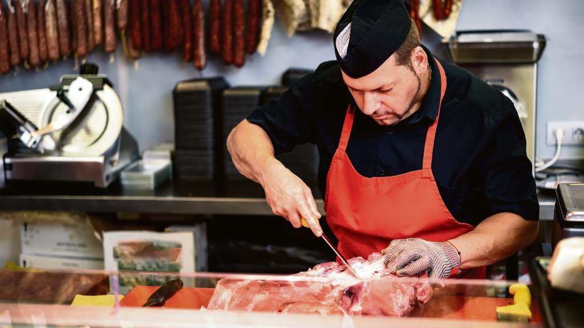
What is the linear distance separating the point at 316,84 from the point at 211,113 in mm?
1442

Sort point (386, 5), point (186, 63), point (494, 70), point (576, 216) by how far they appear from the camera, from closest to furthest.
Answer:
1. point (576, 216)
2. point (386, 5)
3. point (494, 70)
4. point (186, 63)

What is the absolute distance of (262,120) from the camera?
245 centimetres

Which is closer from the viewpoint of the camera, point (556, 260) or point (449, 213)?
point (556, 260)

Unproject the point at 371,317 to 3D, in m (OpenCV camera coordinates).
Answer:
(0.18, 0.35, 1.39)

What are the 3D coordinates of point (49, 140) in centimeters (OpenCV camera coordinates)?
(-139, -14, 350)

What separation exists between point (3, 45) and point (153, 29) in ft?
3.37

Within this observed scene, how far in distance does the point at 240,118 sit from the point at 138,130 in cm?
102

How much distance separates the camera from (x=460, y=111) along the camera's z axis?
6.80ft

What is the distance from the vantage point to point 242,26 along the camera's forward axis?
12.5 feet

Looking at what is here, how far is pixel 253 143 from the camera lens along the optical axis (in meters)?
2.31

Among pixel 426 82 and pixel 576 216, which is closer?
pixel 576 216

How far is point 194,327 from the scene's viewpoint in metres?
1.28

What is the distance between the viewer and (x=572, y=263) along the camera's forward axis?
1.14 m

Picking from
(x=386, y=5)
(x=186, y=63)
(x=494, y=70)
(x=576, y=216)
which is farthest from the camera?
(x=186, y=63)

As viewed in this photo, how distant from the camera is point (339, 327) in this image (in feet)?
4.28

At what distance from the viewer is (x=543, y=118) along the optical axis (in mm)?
3793

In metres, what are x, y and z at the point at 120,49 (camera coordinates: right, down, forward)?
(-1.20, -0.80, 4.27)

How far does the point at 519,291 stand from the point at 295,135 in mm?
1133

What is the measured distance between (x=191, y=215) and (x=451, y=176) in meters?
1.94

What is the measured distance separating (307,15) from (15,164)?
1984 mm

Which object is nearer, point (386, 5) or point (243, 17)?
point (386, 5)

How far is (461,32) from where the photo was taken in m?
3.61
